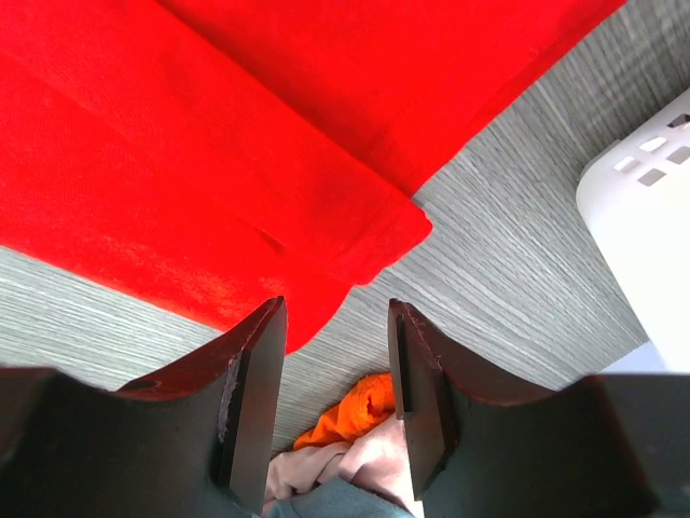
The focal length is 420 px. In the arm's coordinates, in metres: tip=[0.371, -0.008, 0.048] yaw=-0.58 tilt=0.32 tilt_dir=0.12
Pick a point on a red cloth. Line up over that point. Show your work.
Red cloth: pixel (211, 157)
Spot straight below the gripper: (323, 262)
Error right in the image ≈ -0.035 m
Error up in the image ≈ 0.048 m
Image right, in the arm's axes = (cos(yaw), sin(yaw)) = (cos(-0.58), sin(-0.58)) = (0.836, -0.548)
Image up, in the arm's axes = (-sin(yaw), cos(yaw)) = (0.548, 0.836)
Move = error right × image right + error up × image up = -0.035 × (0.836, -0.548) + 0.048 × (0.548, 0.836) = (-0.003, 0.059) m
Target = tip + move = (0.371, -0.008) + (-0.003, 0.059) = (0.368, 0.051) m
Length of the move = √((-0.003)² + 0.059²) = 0.059 m
Lined up already (within 0.02 m)? 0.059 ≥ 0.02, so no
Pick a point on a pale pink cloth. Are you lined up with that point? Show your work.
Pale pink cloth: pixel (374, 464)
Spot straight below the gripper: (323, 262)
Error right in the image ≈ 0.017 m
Error up in the image ≈ -0.110 m
Image right, in the arm's axes = (cos(yaw), sin(yaw)) = (cos(-0.58), sin(-0.58)) = (0.836, -0.548)
Image up, in the arm's axes = (-sin(yaw), cos(yaw)) = (0.548, 0.836)
Move = error right × image right + error up × image up = 0.017 × (0.836, -0.548) + (-0.110) × (0.548, 0.836) = (-0.046, -0.101) m
Target = tip + move = (0.371, -0.008) + (-0.046, -0.101) = (0.325, -0.109) m
Length of the move = √((-0.046)² + (-0.101)²) = 0.111 m
Lined up (within 0.02 m)? 0.111 ≥ 0.02, so no
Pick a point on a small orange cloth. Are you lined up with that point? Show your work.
Small orange cloth: pixel (368, 405)
Spot straight below the gripper: (323, 262)
Error right in the image ≈ 0.019 m
Error up in the image ≈ -0.094 m
Image right, in the arm's axes = (cos(yaw), sin(yaw)) = (cos(-0.58), sin(-0.58)) = (0.836, -0.548)
Image up, in the arm's axes = (-sin(yaw), cos(yaw)) = (0.548, 0.836)
Move = error right × image right + error up × image up = 0.019 × (0.836, -0.548) + (-0.094) × (0.548, 0.836) = (-0.036, -0.089) m
Target = tip + move = (0.371, -0.008) + (-0.036, -0.089) = (0.335, -0.097) m
Length of the move = √((-0.036)² + (-0.089)²) = 0.096 m
Lined up (within 0.02 m)? 0.096 ≥ 0.02, so no
